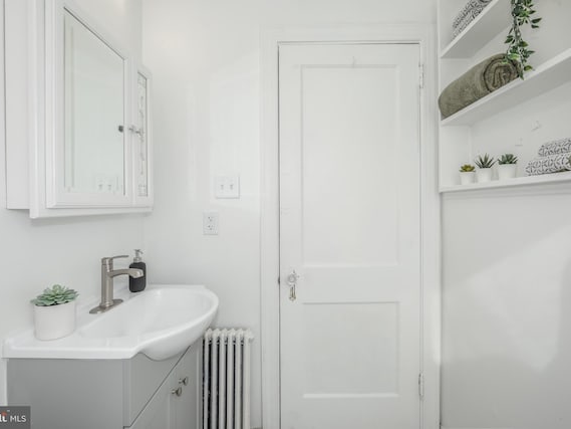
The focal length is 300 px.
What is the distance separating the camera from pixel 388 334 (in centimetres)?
161

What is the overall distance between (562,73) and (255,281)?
1434mm

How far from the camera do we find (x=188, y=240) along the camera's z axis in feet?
5.27

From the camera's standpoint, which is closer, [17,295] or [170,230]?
[17,295]

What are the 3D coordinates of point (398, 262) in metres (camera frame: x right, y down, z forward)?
(0.59, 0.25, 1.60)

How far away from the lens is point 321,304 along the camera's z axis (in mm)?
1605

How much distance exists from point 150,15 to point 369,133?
51.3 inches

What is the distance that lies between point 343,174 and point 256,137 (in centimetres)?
49

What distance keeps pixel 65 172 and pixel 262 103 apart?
964mm

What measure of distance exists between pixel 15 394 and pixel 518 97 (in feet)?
6.13

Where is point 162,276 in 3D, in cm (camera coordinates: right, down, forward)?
(-65, 33, 160)

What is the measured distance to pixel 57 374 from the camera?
83 centimetres

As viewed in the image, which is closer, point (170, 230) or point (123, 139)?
point (123, 139)

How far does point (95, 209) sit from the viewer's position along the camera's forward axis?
1038mm

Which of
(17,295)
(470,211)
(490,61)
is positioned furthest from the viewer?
(470,211)

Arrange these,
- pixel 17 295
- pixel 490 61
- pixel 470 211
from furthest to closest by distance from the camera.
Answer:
pixel 470 211 → pixel 490 61 → pixel 17 295

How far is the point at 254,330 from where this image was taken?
1.61m

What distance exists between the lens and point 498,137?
4.25 feet

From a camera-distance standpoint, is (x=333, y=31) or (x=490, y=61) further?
(x=333, y=31)

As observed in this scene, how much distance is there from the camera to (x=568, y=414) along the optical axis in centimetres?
94

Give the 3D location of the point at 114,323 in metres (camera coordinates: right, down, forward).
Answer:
(-0.62, 0.40, 1.10)

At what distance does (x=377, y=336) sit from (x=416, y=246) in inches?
20.2

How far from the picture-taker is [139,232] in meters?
1.57
